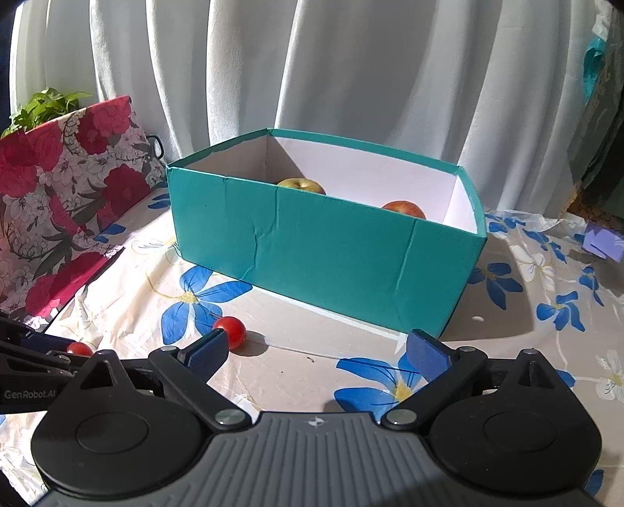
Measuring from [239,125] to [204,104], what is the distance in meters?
0.106

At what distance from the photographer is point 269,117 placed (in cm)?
46.7

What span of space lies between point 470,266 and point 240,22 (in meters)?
0.493

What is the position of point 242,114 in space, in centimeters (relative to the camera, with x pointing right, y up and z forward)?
(-13.0, 26.4, 45.9)

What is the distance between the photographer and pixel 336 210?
20.4 centimetres

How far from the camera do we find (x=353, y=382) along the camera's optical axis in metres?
0.206

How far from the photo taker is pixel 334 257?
22.7 centimetres

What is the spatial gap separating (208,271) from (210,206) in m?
0.080

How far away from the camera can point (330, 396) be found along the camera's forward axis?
0.195 meters

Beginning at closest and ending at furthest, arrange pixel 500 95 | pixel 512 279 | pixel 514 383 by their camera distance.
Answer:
pixel 514 383, pixel 512 279, pixel 500 95

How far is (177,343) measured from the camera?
0.715ft

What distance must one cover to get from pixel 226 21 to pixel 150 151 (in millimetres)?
268

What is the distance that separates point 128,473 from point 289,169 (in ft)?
1.411

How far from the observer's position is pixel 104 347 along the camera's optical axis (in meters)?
0.197

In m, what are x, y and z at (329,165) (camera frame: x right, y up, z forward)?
(0.020, 0.138, 0.399)

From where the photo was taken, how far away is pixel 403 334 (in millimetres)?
248

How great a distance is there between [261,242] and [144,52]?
551 millimetres

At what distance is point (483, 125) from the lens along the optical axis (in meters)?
0.417

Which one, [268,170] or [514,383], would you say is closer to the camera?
[514,383]

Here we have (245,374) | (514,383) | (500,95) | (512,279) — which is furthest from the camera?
(500,95)

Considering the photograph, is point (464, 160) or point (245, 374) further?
point (464, 160)

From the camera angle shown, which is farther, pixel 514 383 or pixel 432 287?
pixel 432 287

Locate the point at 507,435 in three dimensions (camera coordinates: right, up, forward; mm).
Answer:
(40, -36, 43)
